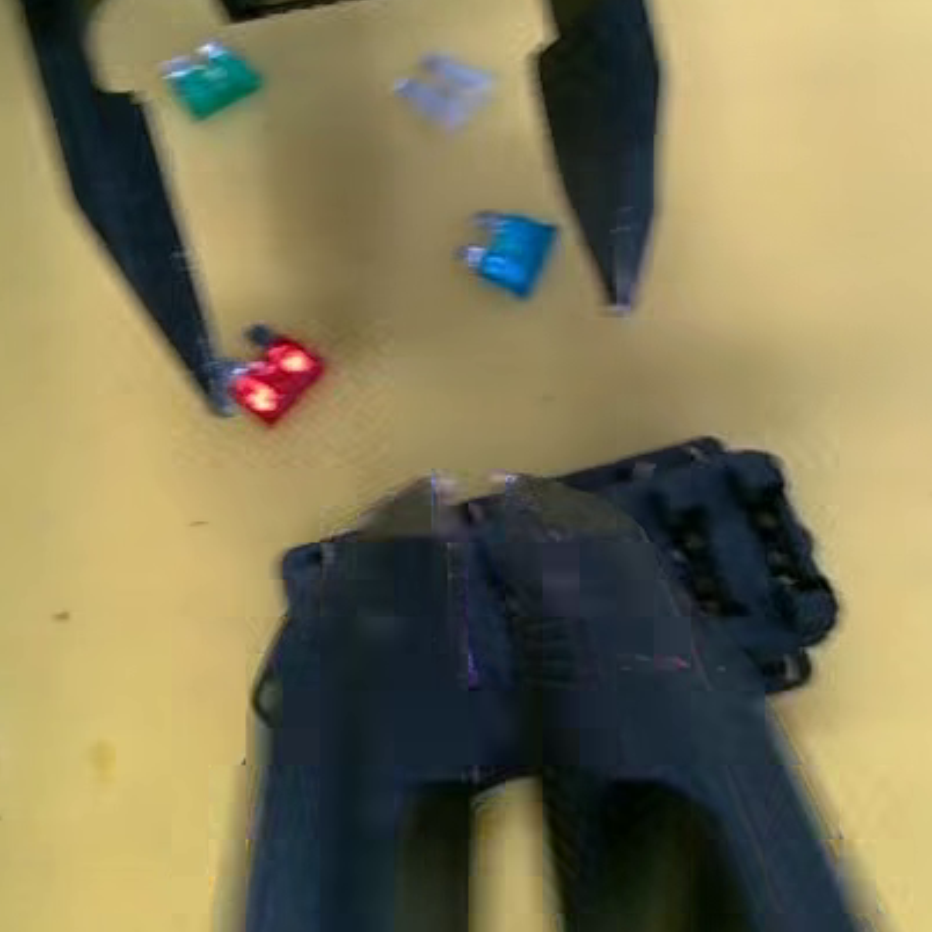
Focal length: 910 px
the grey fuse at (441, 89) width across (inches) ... 0.8
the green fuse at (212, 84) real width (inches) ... 0.8
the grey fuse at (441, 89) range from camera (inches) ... 8.7
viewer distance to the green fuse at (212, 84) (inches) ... 8.4
